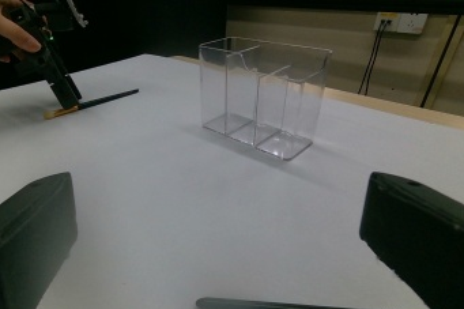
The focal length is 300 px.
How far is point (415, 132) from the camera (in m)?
0.341
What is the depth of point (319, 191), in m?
0.261
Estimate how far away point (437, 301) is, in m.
0.070
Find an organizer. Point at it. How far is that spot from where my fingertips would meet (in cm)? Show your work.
Where the fingertips would meet: pixel (213, 180), depth ≈ 11.2 cm
Organizer: pixel (263, 76), depth ≈ 28.0 cm
Ahead = object depth - fingertip depth = 28.0 - 11.2 = 16.8 cm
Right of the fingertips ≈ 6.1 cm
Down from the fingertips ≈ -8.8 cm
Total distance = sqrt(ahead^2 + right^2 + down^2) = sqrt(16.8^2 + 6.1^2 + (-8.8)^2) = 19.9 cm
